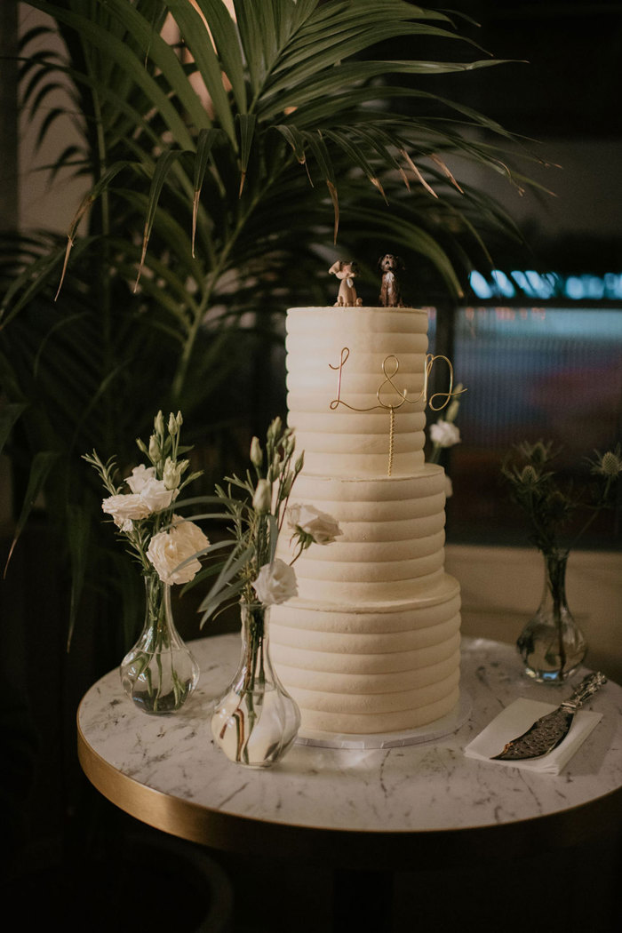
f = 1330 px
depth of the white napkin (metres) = 1.43
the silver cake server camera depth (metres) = 1.43
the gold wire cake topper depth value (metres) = 1.43
